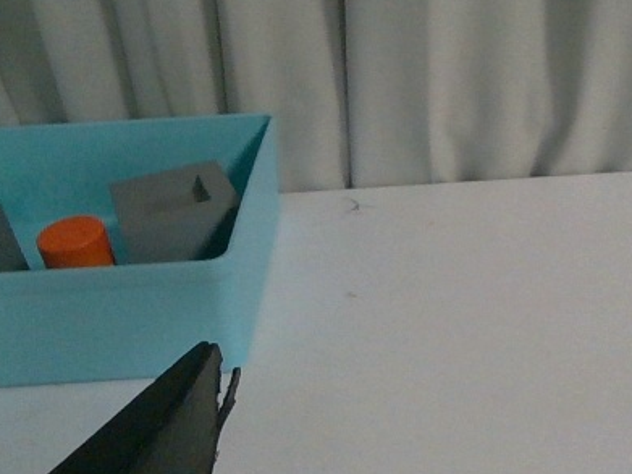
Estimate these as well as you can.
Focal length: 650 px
The approach-axis offset between the TCP and the orange cylinder at <73, 243> is 30.5cm.
Laterally, the orange cylinder at <73, 243> lies away from the gripper tips by 24.4cm to the left.
